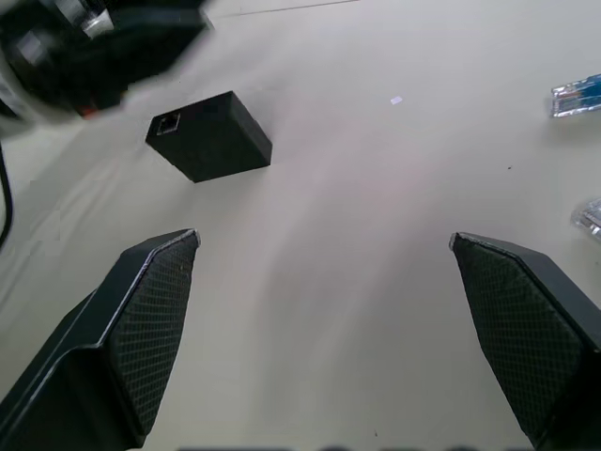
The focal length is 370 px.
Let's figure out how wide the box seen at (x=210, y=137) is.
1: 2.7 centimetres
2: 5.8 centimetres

2: 5.8 centimetres

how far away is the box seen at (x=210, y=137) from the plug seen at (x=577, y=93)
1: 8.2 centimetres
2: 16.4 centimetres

2: 16.4 centimetres

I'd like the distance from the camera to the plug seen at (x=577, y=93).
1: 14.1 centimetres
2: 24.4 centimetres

1: 14.1 centimetres

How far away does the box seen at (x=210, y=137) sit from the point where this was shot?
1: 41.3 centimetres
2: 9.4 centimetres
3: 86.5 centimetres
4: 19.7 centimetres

4: 19.7 centimetres

